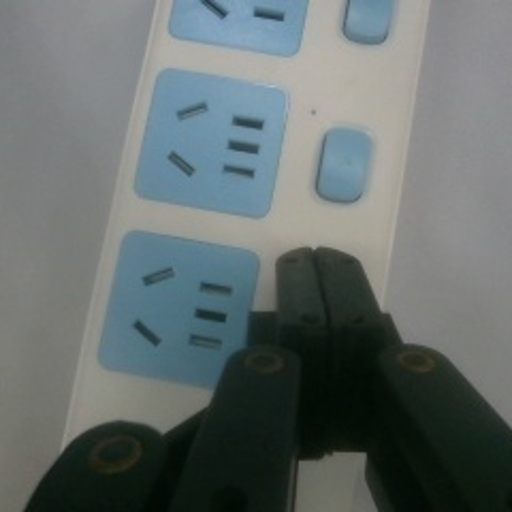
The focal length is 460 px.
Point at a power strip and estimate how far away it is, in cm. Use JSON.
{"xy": [261, 167], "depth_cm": 11.4}
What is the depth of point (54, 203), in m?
0.143
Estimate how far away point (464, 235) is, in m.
0.142
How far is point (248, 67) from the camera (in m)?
0.116
